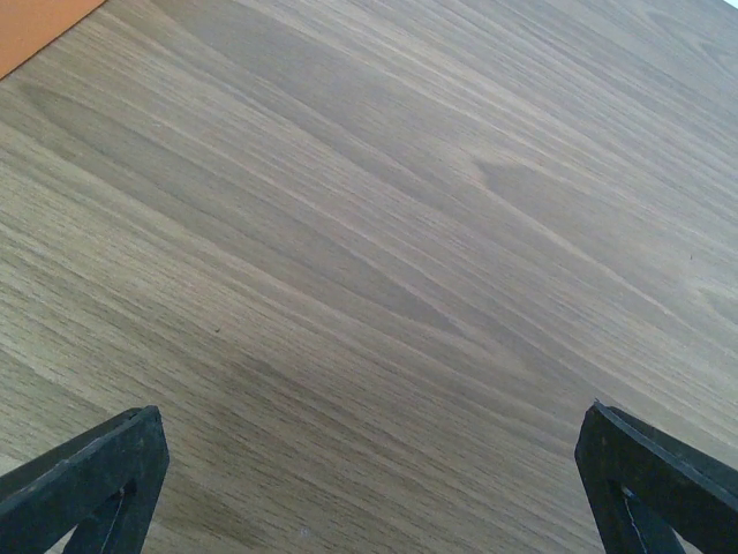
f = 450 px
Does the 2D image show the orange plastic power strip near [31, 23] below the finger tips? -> No.
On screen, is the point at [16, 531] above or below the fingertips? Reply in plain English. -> The point at [16, 531] appears below the fingertips in the image.
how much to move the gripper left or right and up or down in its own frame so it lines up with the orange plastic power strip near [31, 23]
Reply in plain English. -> Shift 0.113 metres left and 0.082 metres up.
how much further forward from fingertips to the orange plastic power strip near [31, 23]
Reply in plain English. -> Approximately 0.100 metres.
